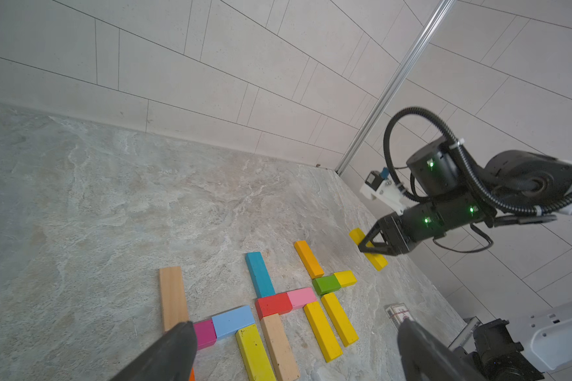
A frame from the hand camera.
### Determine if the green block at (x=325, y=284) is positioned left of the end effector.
no

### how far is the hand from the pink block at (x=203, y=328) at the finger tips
26.2 centimeters

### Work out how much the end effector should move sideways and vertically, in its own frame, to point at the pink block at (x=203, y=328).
12.8 centimeters left, then 18.6 centimeters down

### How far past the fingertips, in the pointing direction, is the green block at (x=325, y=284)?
27.9 centimeters

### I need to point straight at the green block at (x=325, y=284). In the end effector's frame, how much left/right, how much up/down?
5.7 centimeters right, then 26.1 centimeters down

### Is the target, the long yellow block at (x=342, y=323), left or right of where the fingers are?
right

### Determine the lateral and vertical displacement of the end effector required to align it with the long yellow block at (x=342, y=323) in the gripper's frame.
8.5 centimeters right, then 28.7 centimeters down

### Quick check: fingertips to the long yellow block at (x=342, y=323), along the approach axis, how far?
21.3 centimeters

